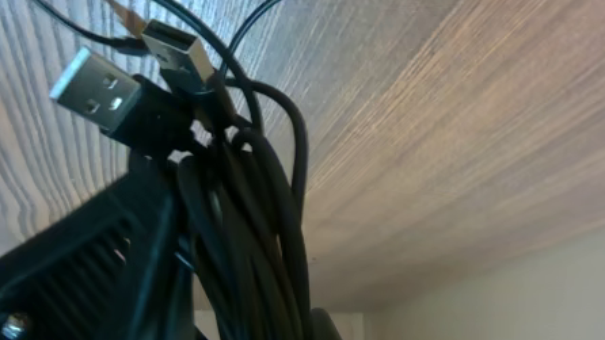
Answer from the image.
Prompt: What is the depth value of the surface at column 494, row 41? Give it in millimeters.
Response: Roughly 235 mm.

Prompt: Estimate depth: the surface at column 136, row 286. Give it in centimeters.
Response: Roughly 11.2 cm.

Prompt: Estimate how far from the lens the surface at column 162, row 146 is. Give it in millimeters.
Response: Roughly 118 mm.

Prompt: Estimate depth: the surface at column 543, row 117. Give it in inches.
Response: Roughly 12.0 in.

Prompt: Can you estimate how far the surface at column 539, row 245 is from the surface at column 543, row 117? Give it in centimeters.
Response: Roughly 34.7 cm.

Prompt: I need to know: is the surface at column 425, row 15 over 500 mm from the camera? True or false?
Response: False.

